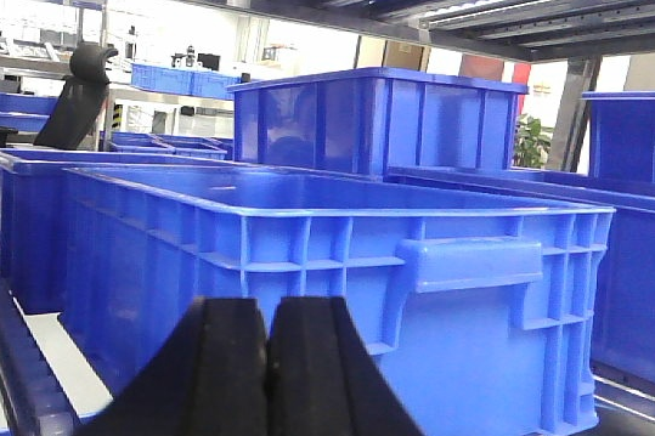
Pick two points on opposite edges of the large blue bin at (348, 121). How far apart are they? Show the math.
Physical size ≈ 50.4 cm
Edge pixels: (235, 121), (514, 121)
Apparent size = 514 - 235 = 279 px
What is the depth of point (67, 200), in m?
0.666
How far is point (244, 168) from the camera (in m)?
0.752
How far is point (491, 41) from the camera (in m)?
1.465
